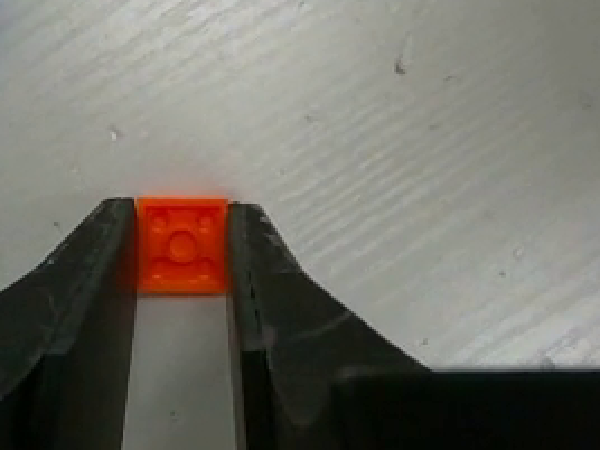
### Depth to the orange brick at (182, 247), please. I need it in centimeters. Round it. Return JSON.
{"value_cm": 15}

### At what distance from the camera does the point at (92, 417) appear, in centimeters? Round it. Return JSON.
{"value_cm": 10}

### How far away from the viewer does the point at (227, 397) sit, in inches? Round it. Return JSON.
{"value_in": 6}

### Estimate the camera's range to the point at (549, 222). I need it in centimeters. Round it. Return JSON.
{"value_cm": 16}

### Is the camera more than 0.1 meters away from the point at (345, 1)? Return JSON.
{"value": true}

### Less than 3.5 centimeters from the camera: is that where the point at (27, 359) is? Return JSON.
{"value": false}

